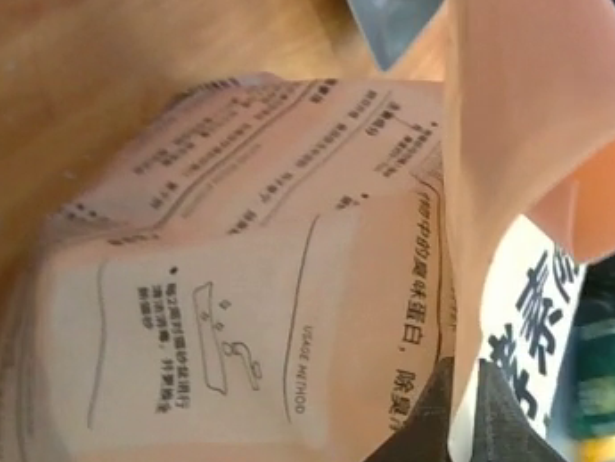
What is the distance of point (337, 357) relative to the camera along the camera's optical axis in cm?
18.3

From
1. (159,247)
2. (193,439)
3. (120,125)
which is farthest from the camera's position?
(120,125)

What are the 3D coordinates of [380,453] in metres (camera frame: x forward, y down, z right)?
(0.094, 0.027, 0.009)

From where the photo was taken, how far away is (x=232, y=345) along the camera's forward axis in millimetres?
196

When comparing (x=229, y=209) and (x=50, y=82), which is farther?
(x=50, y=82)

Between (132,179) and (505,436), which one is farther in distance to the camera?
(132,179)

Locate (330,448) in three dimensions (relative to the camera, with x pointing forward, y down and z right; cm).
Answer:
(17.6, 5.0, 0.6)

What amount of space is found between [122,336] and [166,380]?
1.8cm

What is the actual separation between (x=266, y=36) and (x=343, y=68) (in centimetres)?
7.4

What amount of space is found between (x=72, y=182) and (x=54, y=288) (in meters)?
0.088

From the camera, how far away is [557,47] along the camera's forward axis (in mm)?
112

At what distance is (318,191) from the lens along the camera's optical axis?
224mm

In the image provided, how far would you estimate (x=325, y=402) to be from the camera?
18.0 cm

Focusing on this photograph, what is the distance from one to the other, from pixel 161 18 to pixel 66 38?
0.050 metres

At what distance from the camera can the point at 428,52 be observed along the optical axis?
0.571 metres

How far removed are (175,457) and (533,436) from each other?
0.382ft

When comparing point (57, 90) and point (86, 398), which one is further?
point (57, 90)

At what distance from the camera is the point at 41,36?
0.290 metres

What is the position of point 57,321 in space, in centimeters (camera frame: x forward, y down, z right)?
(21.5, 2.4, -6.2)

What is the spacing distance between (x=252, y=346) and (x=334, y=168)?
6.5cm

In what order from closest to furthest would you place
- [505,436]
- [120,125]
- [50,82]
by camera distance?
[505,436] → [50,82] → [120,125]

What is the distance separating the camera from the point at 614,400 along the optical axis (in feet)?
2.957

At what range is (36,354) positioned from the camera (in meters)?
0.214
